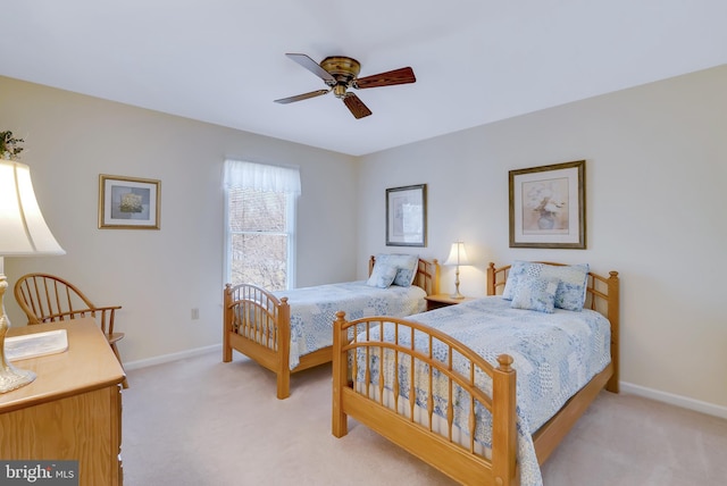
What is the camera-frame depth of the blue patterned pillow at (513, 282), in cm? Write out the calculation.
Edge pixels: (524, 261), (503, 299)
Physical size parallel to the image plane: about 40.9 cm
Size in pixels = sqrt((524 - 503)^2 + (299 - 261)^2) = 43 px
Focal length: about 340 px
Depth = focal length * physical size / size in pixels = 340 * 40.9 / 43 = 323.4 cm
